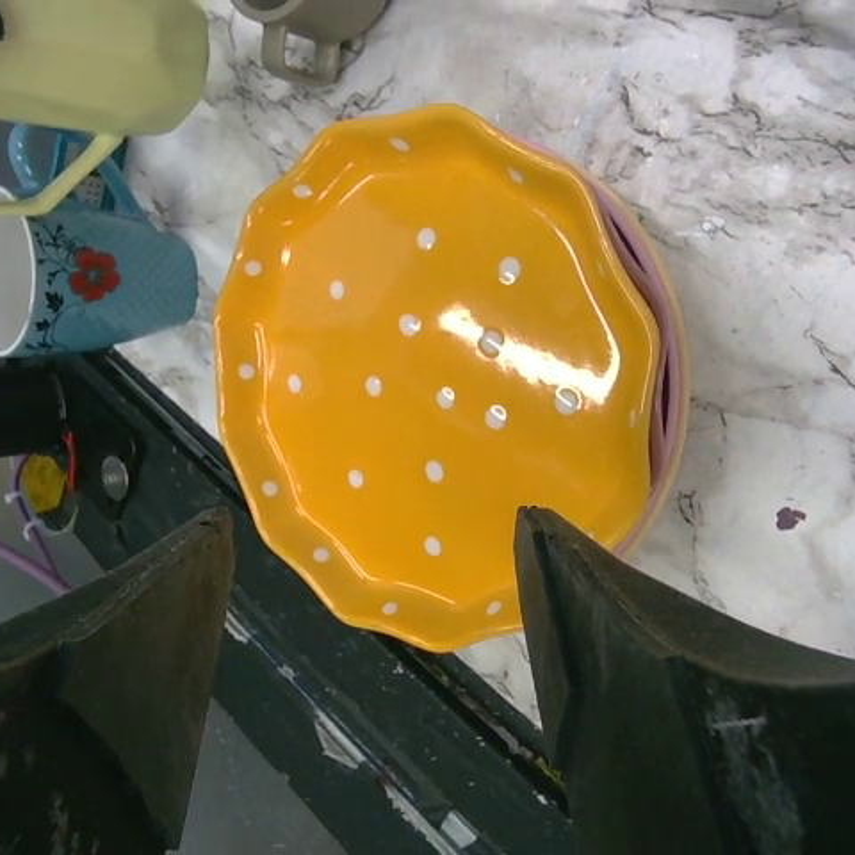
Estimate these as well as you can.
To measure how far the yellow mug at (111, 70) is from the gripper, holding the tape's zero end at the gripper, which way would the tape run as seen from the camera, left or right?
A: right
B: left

B

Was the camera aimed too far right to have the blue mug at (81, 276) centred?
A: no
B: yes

B

